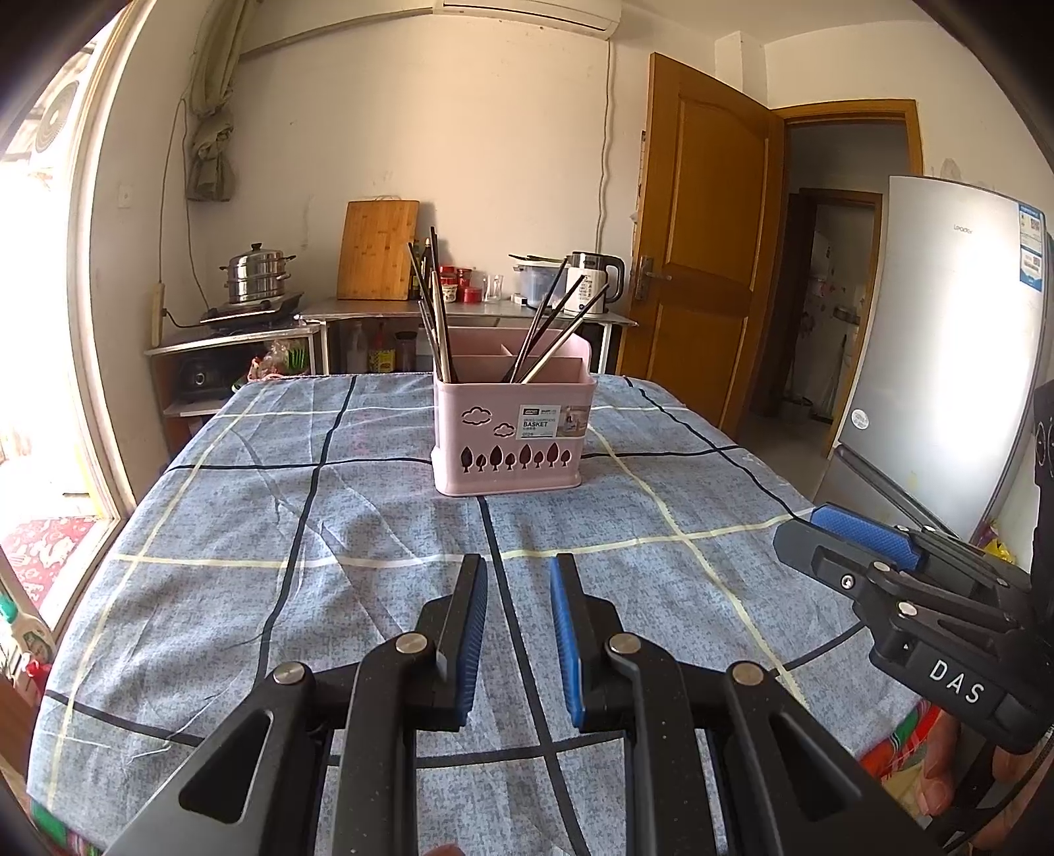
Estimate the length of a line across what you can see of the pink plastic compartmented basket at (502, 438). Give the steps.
Real size ≈ 14.2 cm
Opposite edges: (434, 410), (588, 414)
Size in the image = sqrt((588 - 434)^2 + (414 - 410)^2) = 154 px
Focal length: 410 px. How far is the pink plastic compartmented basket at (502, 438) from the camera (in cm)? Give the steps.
Depth = focal length * real size / size in the image = 410 * 14.2 / 154 = 37.8 cm
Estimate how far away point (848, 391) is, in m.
2.141
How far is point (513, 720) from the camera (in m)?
0.190
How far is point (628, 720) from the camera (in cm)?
6.3
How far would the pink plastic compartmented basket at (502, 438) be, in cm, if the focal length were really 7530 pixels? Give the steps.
Depth = focal length * real size / size in the image = 7530 * 14.2 / 154 = 694.3 cm
